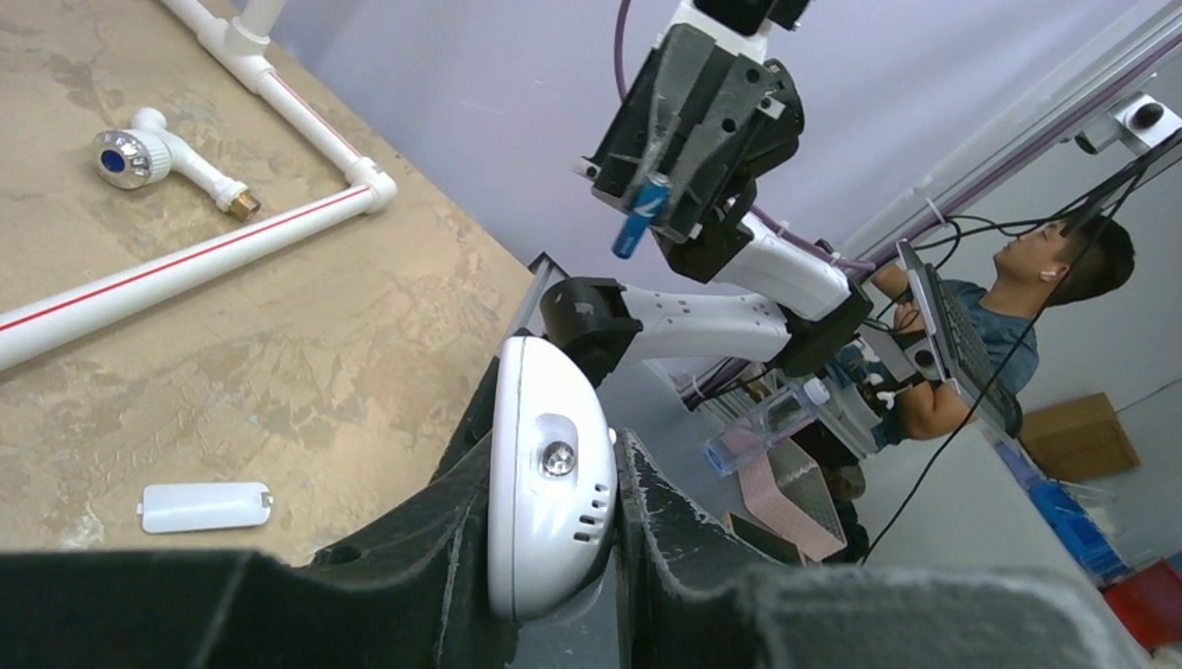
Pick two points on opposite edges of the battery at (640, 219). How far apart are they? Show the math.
Actual span ~ 4.0 cm
Edges: (621, 257), (662, 176)
Span in the image = sqrt((662 - 621)**2 + (257 - 176)**2) = 91 px
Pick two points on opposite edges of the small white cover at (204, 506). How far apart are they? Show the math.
Actual span ~ 2.5 cm
Edges: (204, 484), (205, 528)
Span in the image = sqrt((205 - 204)**2 + (528 - 484)**2) = 44 px
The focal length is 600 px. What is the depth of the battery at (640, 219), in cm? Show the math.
Depth = focal length * actual span / span in the image = 600 * 4.0 / 91 = 26.4 cm
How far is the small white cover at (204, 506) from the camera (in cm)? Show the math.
Depth = focal length * actual span / span in the image = 600 * 2.5 / 44 = 34.1 cm
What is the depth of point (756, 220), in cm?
51.2
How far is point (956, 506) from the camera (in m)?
2.527
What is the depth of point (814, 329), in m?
0.617
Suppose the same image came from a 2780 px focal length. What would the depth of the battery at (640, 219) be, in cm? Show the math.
Depth = focal length * actual span / span in the image = 2780 * 4.0 / 91 = 122.2 cm
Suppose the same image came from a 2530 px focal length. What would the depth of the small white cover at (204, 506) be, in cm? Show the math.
Depth = focal length * actual span / span in the image = 2530 * 2.5 / 44 = 143.8 cm
